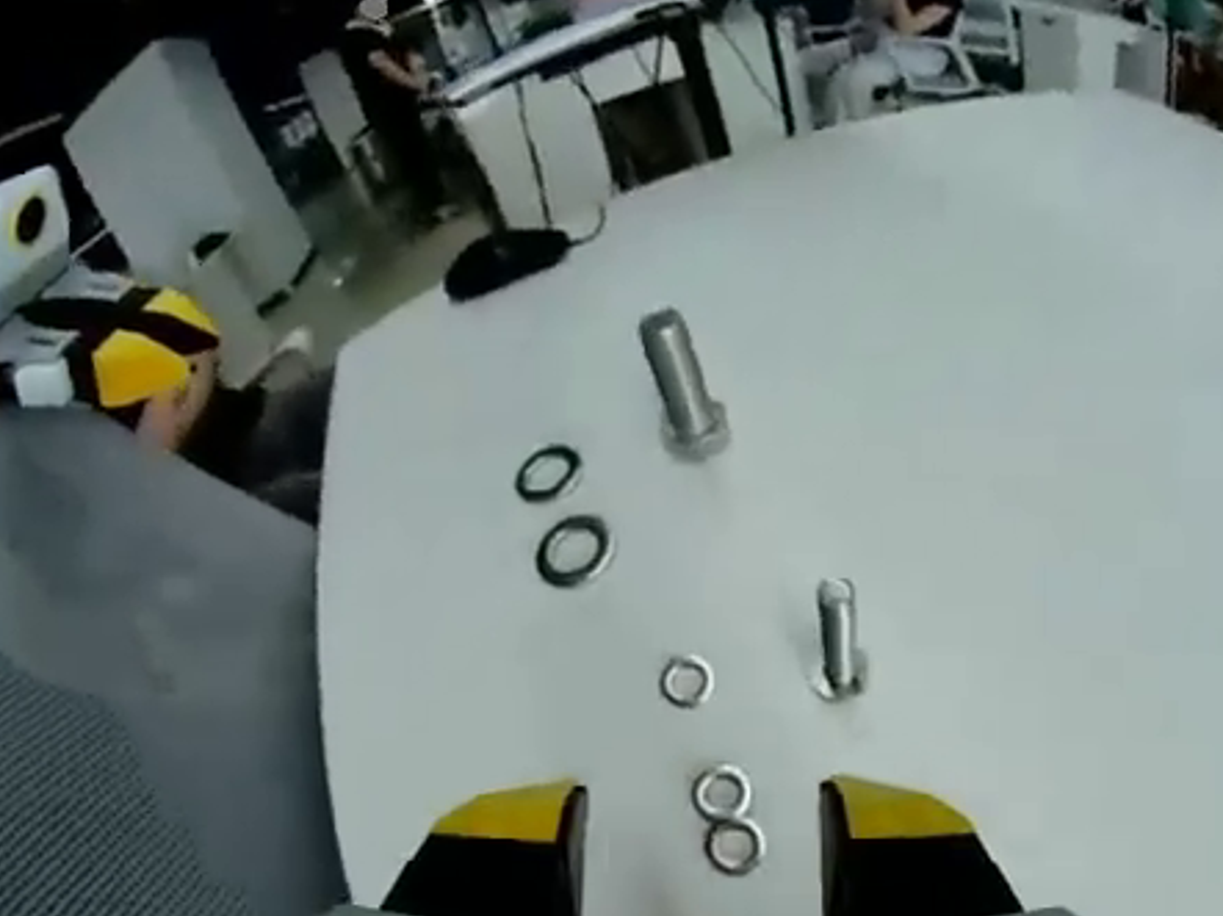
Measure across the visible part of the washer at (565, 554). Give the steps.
Real size ≈ 3.5 cm
Edges: (537, 569), (609, 533)
Apparent size = sqrt((609 - 537)^2 + (569 - 533)^2) = 80 px
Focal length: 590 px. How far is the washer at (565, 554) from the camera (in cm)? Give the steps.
Distance from the camera = focal length * real size / apparent size = 590 * 3.5 / 80 = 25.8 cm
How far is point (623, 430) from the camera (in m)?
0.286
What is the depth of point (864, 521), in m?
0.219
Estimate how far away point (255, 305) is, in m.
3.169
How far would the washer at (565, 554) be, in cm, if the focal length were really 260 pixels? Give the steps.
Distance from the camera = focal length * real size / apparent size = 260 * 3.5 / 80 = 11.4 cm
